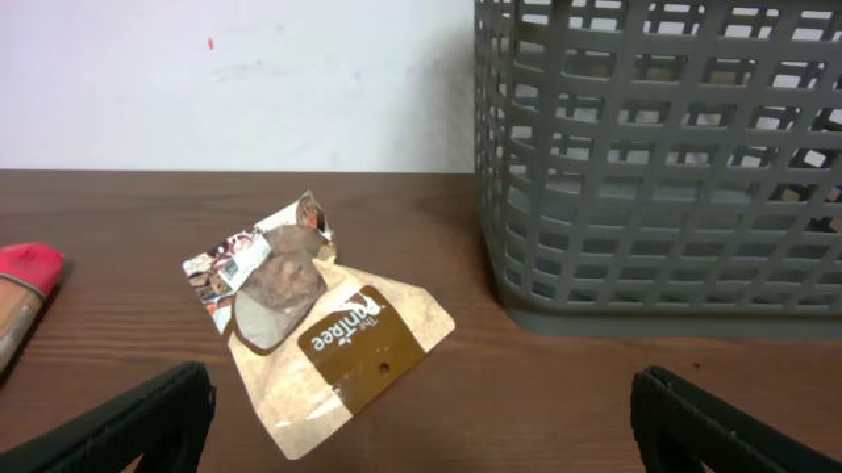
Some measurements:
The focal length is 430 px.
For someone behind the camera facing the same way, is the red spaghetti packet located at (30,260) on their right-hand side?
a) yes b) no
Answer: b
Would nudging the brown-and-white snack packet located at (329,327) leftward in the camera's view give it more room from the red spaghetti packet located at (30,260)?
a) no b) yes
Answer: a
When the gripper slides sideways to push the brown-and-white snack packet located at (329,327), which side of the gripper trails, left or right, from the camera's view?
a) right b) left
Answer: a
